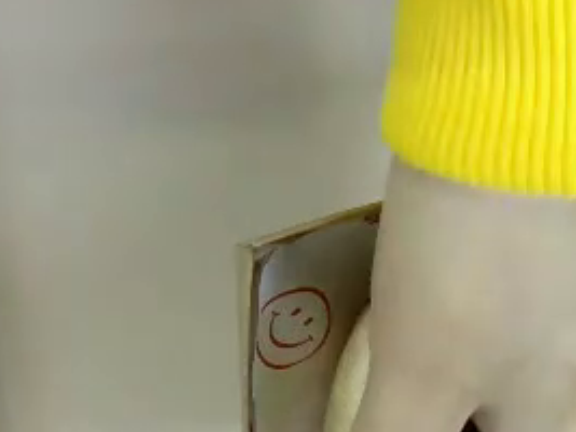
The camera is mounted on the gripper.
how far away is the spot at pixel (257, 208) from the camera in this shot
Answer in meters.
0.325 meters from the camera.
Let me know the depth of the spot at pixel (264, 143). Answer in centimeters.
Looks like 32.0 centimeters.
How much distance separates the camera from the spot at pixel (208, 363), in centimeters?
It's about 33.5 centimeters away.
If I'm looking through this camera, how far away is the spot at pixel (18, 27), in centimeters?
Close to 29.8 centimeters.
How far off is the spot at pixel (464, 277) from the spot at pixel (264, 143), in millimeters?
That's roughly 199 millimeters.
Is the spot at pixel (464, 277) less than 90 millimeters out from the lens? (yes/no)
No
